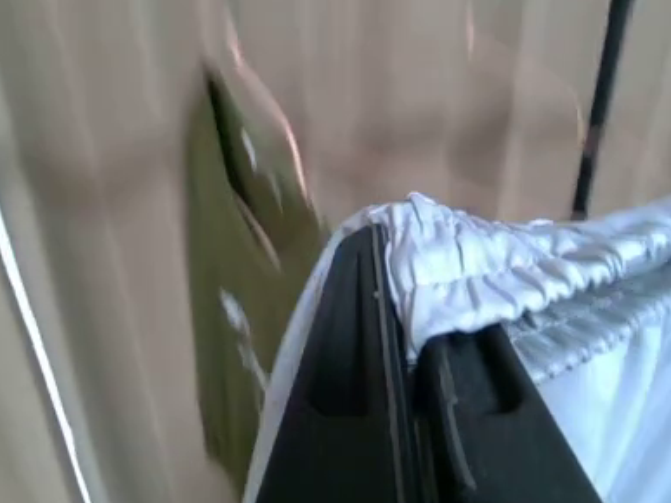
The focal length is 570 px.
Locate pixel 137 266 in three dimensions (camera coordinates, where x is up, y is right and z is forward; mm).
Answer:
(-18, -236, 685)

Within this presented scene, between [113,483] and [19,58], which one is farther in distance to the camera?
[113,483]

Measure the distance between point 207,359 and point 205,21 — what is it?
1.420 ft

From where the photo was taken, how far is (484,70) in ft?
2.512

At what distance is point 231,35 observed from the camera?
61.4 centimetres

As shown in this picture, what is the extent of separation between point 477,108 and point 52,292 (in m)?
0.591

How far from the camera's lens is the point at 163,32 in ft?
1.928

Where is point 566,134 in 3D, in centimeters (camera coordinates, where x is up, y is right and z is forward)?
(18.3, 36.1, 88.1)

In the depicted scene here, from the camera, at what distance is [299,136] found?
697mm

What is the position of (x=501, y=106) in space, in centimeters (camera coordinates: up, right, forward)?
(20.5, 23.6, 80.3)

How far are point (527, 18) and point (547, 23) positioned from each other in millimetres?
36

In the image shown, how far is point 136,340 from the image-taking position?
0.727 meters

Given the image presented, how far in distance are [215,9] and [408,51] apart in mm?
242

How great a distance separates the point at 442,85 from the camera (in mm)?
750

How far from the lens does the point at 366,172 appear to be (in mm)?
761

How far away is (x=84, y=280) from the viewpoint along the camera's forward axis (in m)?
0.661

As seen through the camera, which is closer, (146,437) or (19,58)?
(19,58)

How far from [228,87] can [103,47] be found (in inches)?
5.11

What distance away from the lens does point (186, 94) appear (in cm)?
62.4

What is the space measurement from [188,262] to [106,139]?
0.586 feet

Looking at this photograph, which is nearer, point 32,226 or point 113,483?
point 32,226
